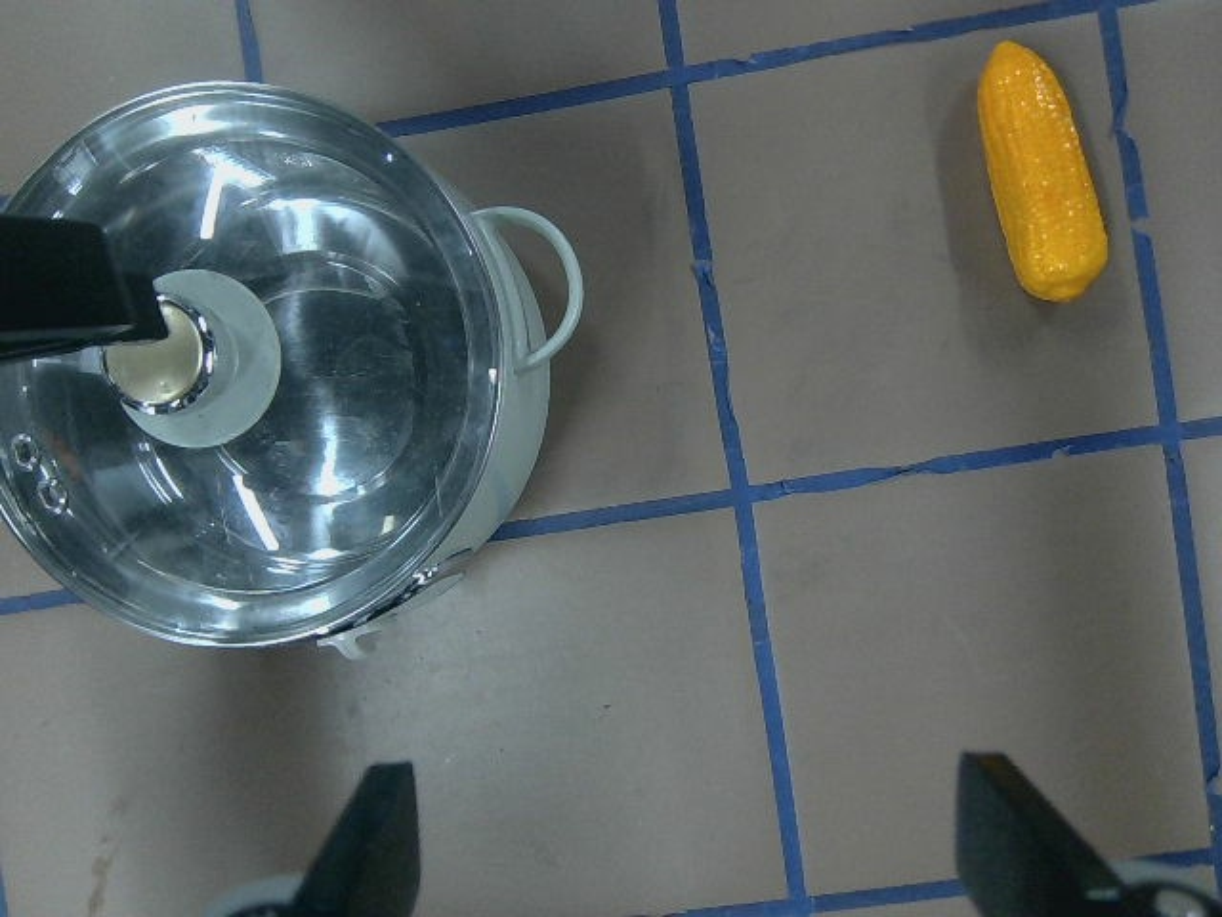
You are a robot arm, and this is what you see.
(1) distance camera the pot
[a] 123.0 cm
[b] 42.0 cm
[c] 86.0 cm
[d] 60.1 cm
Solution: b
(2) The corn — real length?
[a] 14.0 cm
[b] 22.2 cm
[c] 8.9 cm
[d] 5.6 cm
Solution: a
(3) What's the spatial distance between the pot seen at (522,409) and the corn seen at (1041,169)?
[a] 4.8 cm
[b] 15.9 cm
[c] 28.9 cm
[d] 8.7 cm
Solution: c
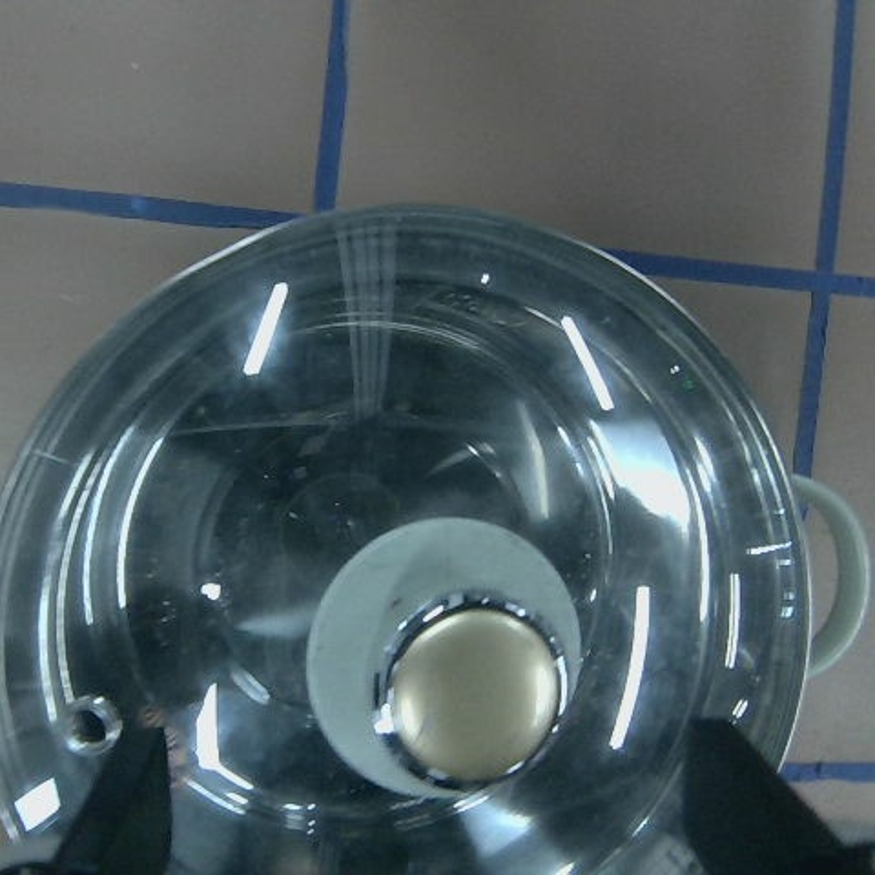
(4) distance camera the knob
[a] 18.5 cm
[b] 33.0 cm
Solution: a
